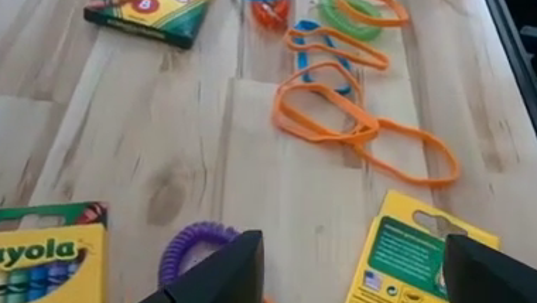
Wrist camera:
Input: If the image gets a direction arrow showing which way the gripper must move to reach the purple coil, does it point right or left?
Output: Left
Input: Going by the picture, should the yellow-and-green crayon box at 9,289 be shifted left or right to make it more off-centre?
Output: Left
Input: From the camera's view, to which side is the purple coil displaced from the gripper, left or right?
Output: Left
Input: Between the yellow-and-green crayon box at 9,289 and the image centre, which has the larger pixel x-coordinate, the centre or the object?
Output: The centre
